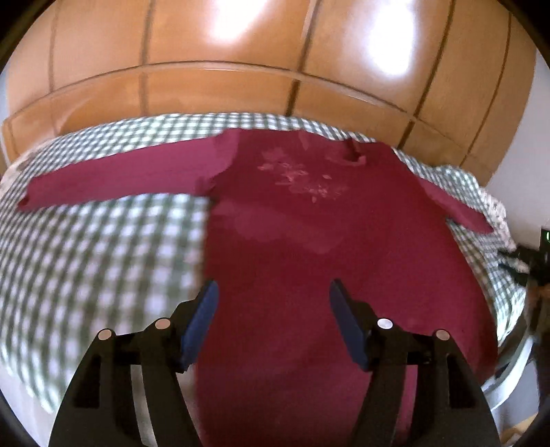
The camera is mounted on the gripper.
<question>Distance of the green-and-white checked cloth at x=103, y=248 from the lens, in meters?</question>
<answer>Approximately 0.186 m.</answer>
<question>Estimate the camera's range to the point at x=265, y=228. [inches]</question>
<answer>Approximately 9.0 in.</answer>
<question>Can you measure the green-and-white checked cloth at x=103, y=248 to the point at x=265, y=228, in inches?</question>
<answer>Approximately 7.6 in.</answer>
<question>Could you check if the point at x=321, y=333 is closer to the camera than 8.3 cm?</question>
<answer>Nope.</answer>
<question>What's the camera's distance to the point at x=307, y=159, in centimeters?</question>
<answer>Approximately 32.6 cm.</answer>
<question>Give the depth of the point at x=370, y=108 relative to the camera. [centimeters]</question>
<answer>Approximately 47.7 cm.</answer>
